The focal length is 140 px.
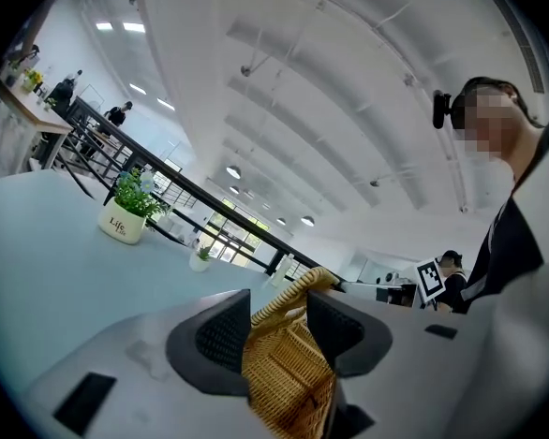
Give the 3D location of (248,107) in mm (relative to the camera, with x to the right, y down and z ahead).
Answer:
(-712, -3022, 3194)

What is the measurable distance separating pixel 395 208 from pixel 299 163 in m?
3.267

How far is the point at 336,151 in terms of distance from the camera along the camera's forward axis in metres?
3.190

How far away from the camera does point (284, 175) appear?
521.8cm

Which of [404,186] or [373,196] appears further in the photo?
[373,196]

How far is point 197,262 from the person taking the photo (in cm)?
40.3

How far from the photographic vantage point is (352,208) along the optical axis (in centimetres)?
473.4

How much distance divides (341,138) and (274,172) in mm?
3040

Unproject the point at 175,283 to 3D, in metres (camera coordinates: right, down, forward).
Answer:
(-0.237, 0.152, 0.284)

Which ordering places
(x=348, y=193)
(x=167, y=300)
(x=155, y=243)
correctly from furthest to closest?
(x=348, y=193) > (x=155, y=243) > (x=167, y=300)

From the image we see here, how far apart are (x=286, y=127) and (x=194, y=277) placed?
394.0 centimetres

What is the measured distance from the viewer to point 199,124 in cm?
328.9

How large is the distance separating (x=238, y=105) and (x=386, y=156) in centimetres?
389.9

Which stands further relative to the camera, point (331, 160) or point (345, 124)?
point (331, 160)

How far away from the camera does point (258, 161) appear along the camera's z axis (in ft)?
17.070

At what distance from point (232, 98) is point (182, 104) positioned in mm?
1430

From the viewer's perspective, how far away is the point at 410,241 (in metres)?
2.505

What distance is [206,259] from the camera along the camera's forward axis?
16.89 inches

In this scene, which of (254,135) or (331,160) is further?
(254,135)

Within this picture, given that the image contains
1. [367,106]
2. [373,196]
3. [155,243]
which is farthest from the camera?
[373,196]

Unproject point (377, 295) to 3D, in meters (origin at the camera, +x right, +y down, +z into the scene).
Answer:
(0.150, 0.112, 0.165)

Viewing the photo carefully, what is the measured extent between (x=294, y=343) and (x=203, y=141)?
5468 millimetres

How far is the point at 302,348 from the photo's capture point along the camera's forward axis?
192mm
